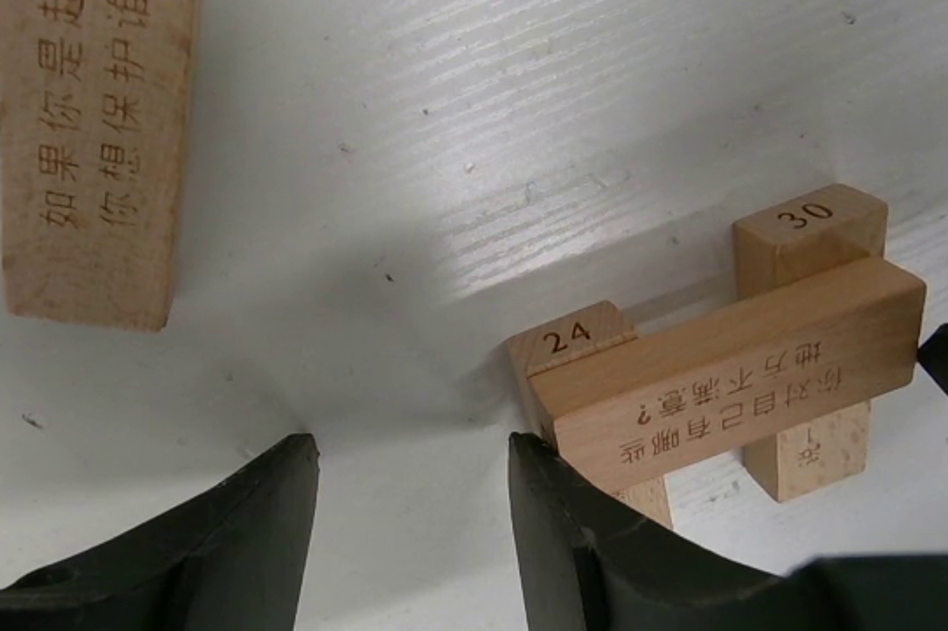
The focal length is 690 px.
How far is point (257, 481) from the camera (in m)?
0.11
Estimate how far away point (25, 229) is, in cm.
10.2
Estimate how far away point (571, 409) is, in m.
0.12
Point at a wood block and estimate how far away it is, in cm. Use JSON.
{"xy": [97, 16], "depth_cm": 9.0}
